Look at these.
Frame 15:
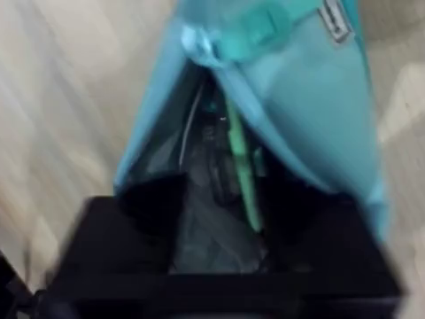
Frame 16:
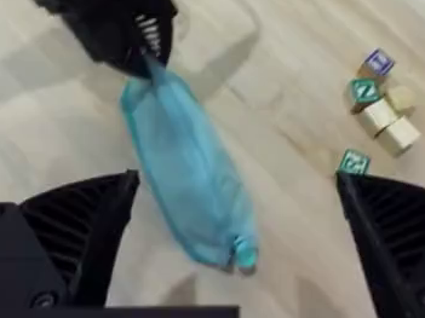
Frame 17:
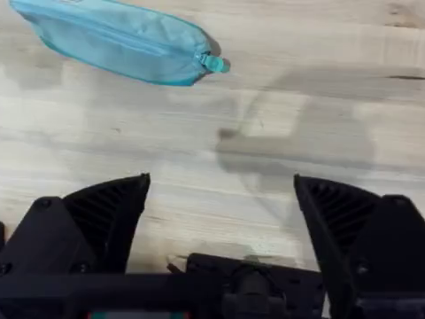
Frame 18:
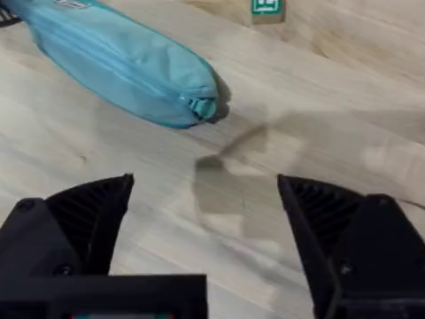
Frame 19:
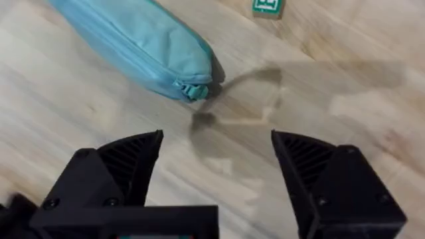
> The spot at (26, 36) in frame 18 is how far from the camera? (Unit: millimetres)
approximately 389 millimeters
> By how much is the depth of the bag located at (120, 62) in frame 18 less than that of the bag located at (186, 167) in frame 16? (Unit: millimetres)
152 millimeters
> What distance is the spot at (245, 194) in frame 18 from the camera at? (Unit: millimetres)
approximately 369 millimeters
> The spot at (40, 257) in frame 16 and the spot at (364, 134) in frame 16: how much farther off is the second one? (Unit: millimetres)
approximately 395 millimeters
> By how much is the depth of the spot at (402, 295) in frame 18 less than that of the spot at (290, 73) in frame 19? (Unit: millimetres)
194 millimeters
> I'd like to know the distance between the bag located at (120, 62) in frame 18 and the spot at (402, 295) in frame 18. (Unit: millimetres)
approximately 261 millimeters
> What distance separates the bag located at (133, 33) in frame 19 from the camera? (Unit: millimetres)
approximately 233 millimeters
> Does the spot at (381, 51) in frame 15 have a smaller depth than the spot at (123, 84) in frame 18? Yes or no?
yes
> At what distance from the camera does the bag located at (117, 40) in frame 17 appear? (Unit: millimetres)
approximately 348 millimeters
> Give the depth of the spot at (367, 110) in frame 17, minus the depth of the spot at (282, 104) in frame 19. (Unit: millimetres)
108 millimeters
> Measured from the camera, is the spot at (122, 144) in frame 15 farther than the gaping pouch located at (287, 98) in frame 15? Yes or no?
yes
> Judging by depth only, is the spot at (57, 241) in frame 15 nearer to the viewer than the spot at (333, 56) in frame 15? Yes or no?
no
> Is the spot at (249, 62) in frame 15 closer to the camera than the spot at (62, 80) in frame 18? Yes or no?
yes
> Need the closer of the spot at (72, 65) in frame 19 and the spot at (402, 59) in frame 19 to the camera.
the spot at (402, 59) in frame 19
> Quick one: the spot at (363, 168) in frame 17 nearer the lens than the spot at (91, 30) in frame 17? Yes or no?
no
